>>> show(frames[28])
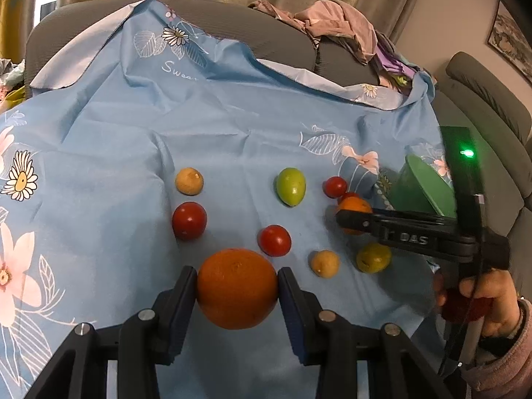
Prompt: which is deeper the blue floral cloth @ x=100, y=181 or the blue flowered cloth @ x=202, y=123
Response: That's the blue flowered cloth.

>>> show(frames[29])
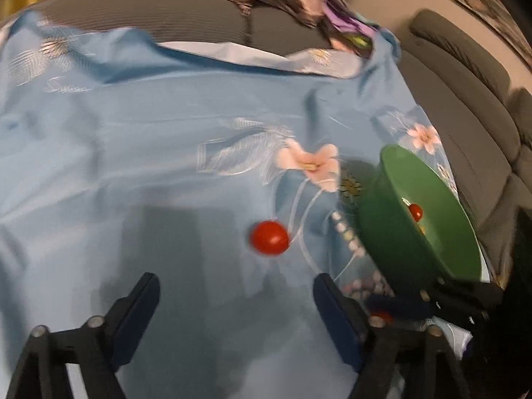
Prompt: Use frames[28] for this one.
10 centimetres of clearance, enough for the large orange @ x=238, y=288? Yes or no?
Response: Yes.

